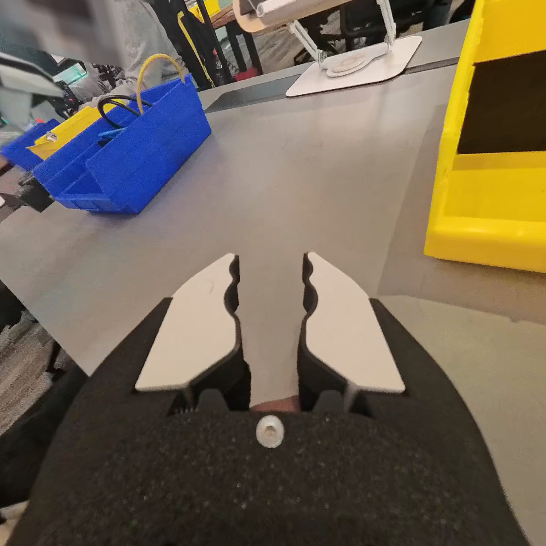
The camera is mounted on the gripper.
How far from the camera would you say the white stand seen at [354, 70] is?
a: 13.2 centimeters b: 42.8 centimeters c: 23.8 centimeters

b

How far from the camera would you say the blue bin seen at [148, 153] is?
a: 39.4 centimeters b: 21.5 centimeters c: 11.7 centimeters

a

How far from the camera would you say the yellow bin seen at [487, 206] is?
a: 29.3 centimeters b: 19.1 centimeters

b

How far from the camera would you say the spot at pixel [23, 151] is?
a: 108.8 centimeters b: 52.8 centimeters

a

